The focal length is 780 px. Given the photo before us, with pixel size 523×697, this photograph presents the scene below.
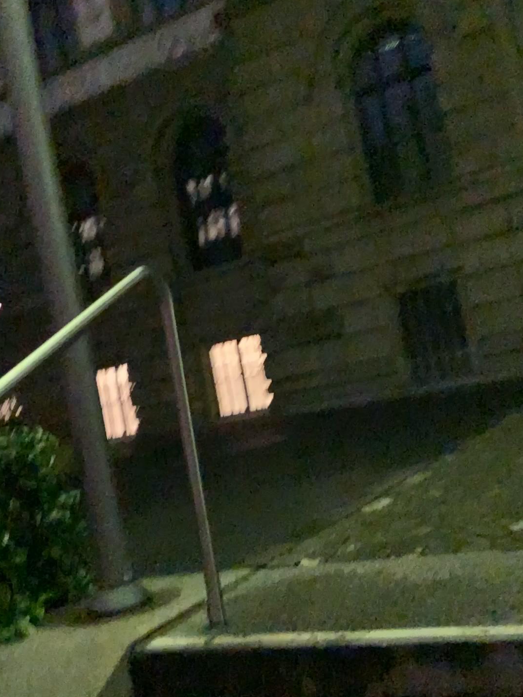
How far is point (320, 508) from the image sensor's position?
3438 mm

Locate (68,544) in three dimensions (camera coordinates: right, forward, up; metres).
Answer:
(-0.68, 2.74, -0.69)

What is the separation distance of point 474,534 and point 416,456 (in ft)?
6.74

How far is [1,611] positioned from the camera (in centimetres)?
242

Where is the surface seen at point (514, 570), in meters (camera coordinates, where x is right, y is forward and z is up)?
(0.65, 1.98, -0.57)

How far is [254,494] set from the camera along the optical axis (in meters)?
4.17

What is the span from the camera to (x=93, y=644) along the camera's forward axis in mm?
2073

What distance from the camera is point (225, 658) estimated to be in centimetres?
191

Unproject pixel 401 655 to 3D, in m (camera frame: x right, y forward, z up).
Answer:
(0.31, 1.73, -0.68)

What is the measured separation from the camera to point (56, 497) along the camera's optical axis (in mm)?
2765

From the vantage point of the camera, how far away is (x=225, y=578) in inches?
93.2

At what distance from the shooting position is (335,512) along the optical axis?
3.29 m

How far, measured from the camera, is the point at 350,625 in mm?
1827
